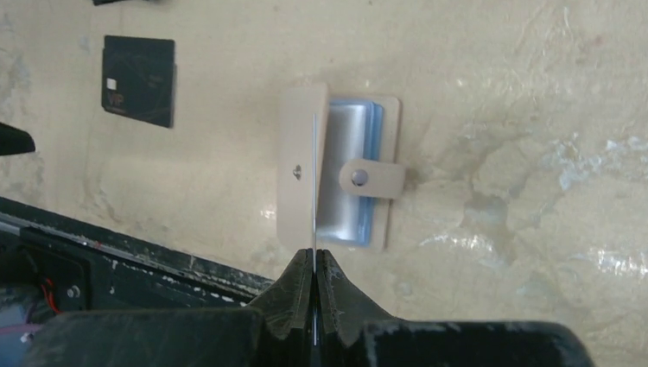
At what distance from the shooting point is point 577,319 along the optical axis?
8.46 inches

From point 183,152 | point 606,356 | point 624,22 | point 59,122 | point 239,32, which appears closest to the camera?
point 624,22

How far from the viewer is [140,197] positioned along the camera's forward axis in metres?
0.352

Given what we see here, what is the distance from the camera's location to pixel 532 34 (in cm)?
20.3

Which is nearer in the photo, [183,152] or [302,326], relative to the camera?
[302,326]

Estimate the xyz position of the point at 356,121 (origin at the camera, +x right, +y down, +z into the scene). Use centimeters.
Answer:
(2.1, -4.1, 25.0)

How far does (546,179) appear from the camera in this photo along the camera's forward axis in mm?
211

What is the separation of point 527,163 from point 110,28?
35.0 centimetres

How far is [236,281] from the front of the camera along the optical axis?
320 millimetres

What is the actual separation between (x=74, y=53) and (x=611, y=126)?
430 millimetres

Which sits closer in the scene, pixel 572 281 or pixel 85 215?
pixel 572 281

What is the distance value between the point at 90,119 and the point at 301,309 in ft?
1.212

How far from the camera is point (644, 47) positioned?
184 mm

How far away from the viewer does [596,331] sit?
212 millimetres

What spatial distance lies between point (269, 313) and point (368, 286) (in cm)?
19.9

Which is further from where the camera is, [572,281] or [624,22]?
[572,281]

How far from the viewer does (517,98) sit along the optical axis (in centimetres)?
21.0

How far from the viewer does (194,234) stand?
331 mm

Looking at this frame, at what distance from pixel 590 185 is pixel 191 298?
1.044ft

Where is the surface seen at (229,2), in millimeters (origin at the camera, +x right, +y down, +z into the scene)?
(-69, -133, 277)

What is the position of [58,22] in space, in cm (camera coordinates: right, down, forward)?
(-25.6, -15.4, 35.9)

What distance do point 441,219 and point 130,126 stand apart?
0.283 m

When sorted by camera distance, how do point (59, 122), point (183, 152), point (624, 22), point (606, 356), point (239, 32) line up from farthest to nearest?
point (59, 122) > point (183, 152) > point (239, 32) > point (606, 356) > point (624, 22)
